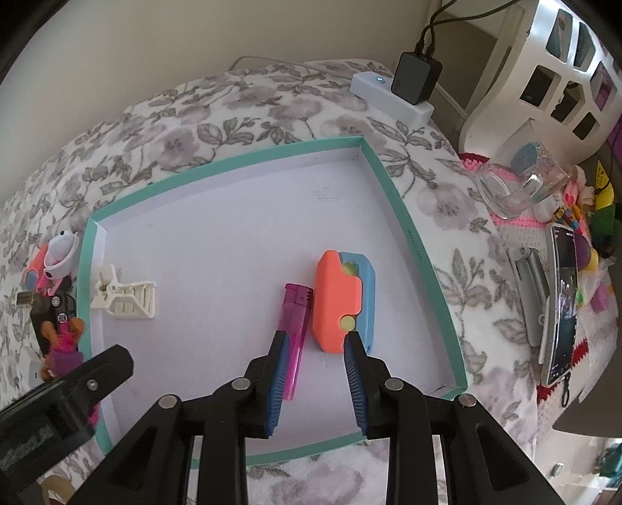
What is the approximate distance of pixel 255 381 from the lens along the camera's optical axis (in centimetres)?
7.9

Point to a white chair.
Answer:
(550,56)

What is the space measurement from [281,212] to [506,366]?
0.832 feet

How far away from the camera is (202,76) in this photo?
1.160 ft

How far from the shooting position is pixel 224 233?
0.200 metres

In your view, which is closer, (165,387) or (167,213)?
(165,387)

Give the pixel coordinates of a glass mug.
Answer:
(522,184)

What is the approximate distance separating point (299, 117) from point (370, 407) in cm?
29.8

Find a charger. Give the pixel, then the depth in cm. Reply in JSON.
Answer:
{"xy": [414, 78], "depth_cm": 22.0}

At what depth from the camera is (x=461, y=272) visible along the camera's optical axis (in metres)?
0.193

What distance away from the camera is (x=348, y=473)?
0.125 meters

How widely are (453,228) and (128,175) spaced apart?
0.379 m

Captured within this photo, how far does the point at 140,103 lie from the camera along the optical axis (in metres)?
0.317

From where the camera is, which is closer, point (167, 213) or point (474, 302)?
point (474, 302)

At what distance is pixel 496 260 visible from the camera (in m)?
0.199

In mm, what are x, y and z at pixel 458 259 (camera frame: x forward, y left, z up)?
(198, -136, -4)

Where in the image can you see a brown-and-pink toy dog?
[62,343]

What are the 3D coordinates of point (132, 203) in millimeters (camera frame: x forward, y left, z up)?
(194, 176, 52)

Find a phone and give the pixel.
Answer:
(562, 300)

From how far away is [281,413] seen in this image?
145 millimetres

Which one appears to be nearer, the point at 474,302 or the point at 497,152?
the point at 474,302

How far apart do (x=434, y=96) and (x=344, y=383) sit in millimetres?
470

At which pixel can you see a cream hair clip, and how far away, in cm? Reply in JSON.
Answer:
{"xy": [124, 298], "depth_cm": 14.3}
